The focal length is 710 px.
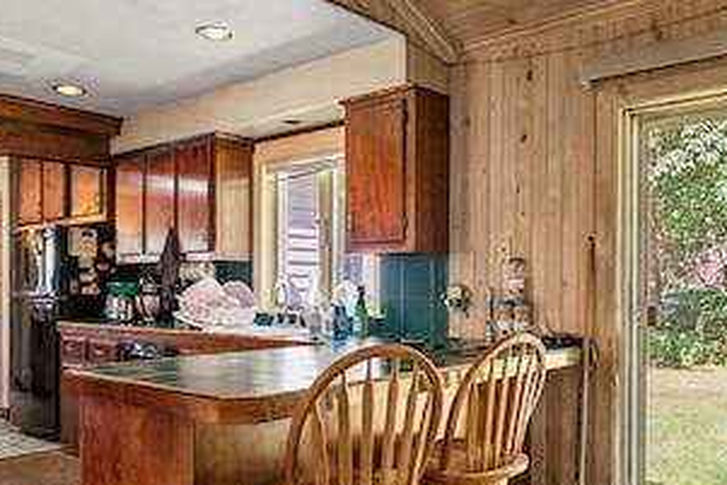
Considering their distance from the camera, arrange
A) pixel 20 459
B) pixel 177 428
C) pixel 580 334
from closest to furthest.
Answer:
pixel 177 428, pixel 580 334, pixel 20 459

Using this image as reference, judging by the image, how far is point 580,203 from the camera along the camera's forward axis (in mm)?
3115

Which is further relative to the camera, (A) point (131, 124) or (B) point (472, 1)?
(A) point (131, 124)

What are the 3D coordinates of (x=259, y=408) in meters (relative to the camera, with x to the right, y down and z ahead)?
(-0.24, 0.39, 1.63)

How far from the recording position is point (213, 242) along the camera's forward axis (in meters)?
4.55

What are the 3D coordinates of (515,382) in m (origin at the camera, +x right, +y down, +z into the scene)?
(0.49, 0.46, 2.25)

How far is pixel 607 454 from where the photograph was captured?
298 cm

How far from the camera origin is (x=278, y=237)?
4.72 m

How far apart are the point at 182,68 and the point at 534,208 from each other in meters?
2.15

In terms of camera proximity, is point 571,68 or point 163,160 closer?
point 571,68

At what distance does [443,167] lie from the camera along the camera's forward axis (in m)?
3.58

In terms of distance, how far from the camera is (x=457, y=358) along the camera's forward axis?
8.29ft

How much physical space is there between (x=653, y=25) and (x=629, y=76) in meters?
0.21

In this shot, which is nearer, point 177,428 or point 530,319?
point 177,428

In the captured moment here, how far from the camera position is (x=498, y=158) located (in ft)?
11.3

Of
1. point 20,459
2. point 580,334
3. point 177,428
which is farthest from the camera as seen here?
point 20,459

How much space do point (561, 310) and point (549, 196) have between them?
515mm

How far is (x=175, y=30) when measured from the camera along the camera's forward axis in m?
3.50

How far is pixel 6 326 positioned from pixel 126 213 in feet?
7.04

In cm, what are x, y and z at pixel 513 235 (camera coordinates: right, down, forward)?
(71, -2, 334)

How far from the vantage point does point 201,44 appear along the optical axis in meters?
3.71

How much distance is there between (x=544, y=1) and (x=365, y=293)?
1.73 m

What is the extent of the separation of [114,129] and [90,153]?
0.25 meters
